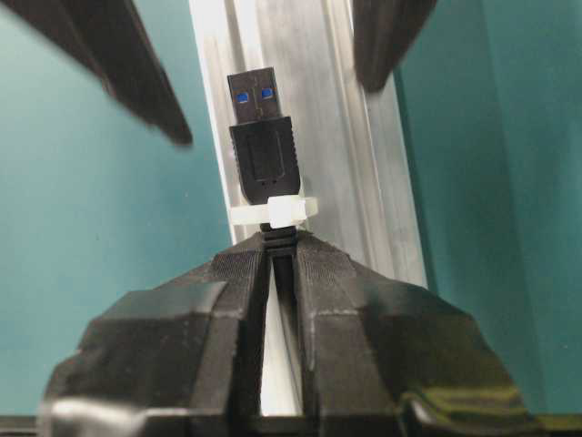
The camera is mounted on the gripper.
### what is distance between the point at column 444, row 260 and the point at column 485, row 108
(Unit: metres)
0.056 metres

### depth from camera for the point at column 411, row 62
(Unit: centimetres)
20.9 centimetres

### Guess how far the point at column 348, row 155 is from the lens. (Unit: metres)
0.203 metres

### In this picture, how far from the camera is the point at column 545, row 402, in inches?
8.6 inches

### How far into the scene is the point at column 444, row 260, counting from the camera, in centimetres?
21.4 centimetres

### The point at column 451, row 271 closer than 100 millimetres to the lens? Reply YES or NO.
NO

